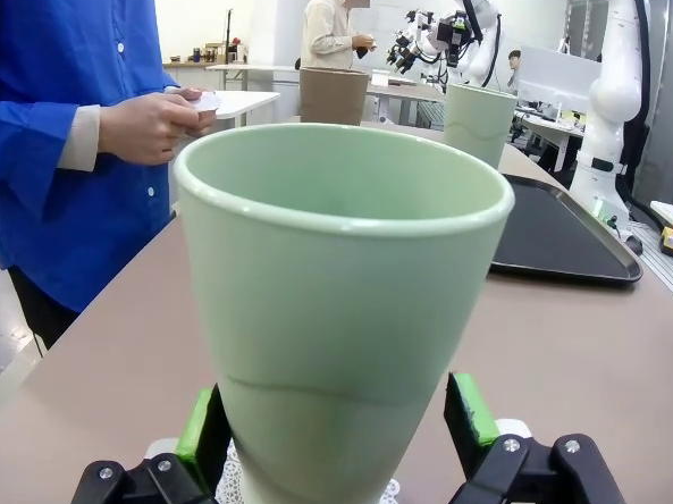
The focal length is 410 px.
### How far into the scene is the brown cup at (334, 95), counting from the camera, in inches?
About 17.9in.

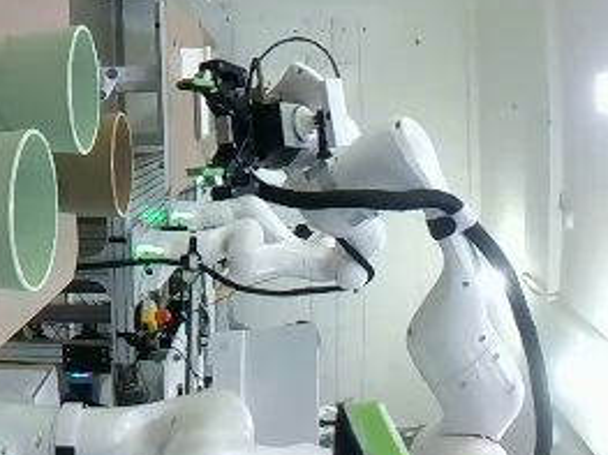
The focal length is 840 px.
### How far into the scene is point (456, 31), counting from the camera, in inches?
About 203.2in.

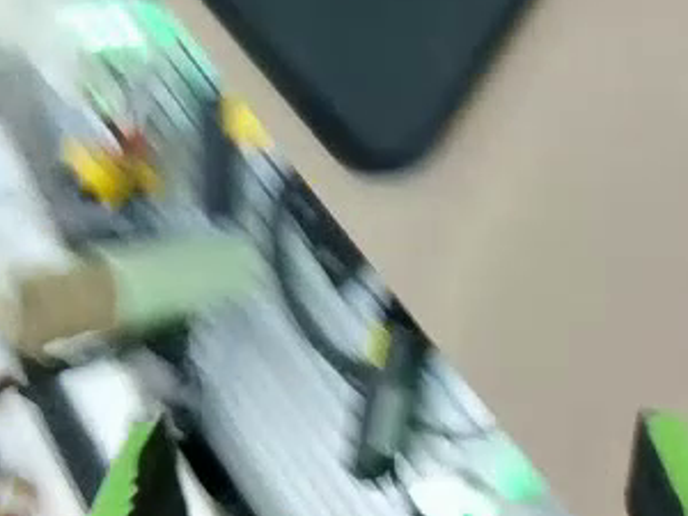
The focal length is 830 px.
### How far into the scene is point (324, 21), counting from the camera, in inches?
About 20.9in.

